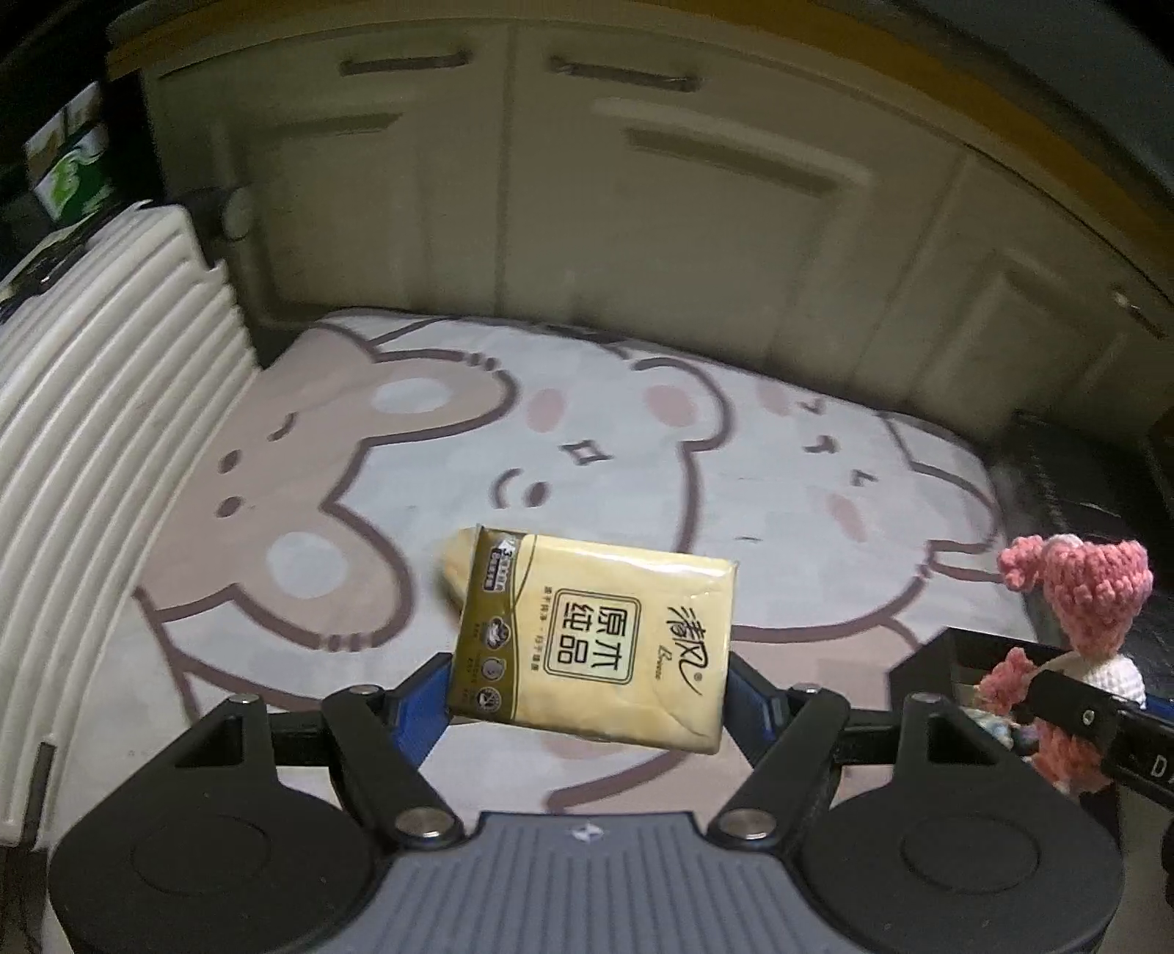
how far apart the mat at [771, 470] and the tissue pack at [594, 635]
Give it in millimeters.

Around 337 millimeters, point to point.

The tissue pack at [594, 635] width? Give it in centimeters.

The tissue pack at [594, 635]: about 4.9 centimeters.

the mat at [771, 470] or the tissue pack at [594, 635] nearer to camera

The tissue pack is closer.

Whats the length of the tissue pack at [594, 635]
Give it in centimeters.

Looks like 6.9 centimeters.

